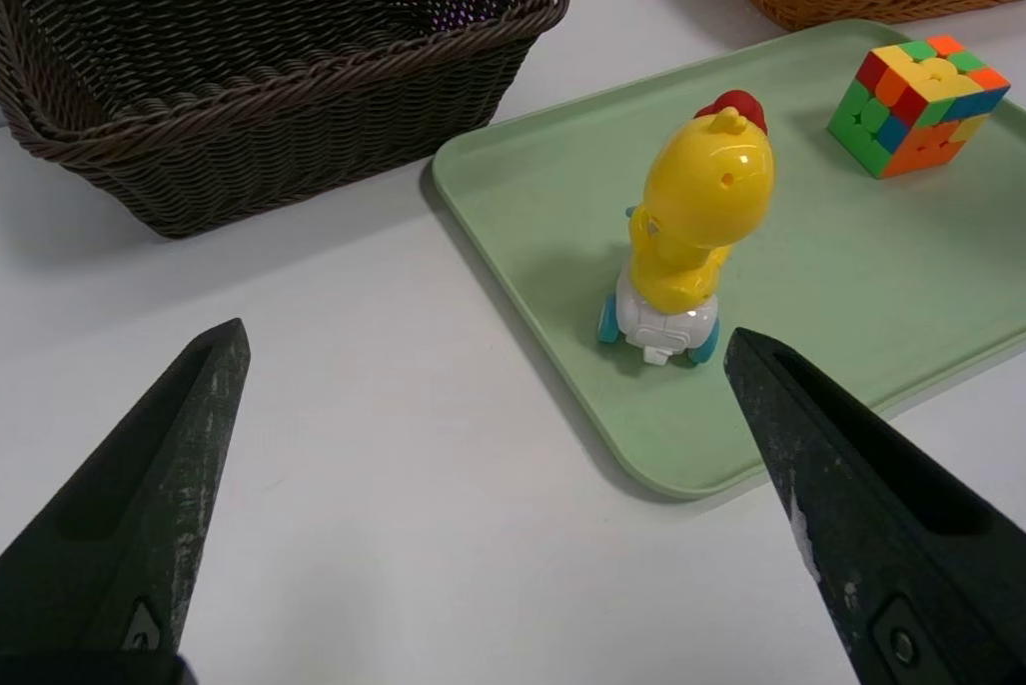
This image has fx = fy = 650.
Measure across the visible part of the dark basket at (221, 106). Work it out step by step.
Actual span ≈ 26.7 cm
Edges: (6, 119), (490, 119)
Apparent span = 490 − 6 = 484 px
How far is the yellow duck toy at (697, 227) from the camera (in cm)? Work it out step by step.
Actual span ≈ 4.4 cm
Edges: (638, 205), (736, 242)
Apparent span = √((736 − 638)² + (242 − 205)²) = 105 px
Distance = focal length × actual span ÷ apparent span = 650 × 4.4 ÷ 105 = 27.2 cm
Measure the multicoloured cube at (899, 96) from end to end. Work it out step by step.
Actual span ≈ 8.0 cm
Edges: (860, 67), (963, 144)
Apparent span = √((963 − 860)² + (144 − 67)²) = 129 px
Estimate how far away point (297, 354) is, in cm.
33.9
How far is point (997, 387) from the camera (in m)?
0.320
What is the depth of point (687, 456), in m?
0.301
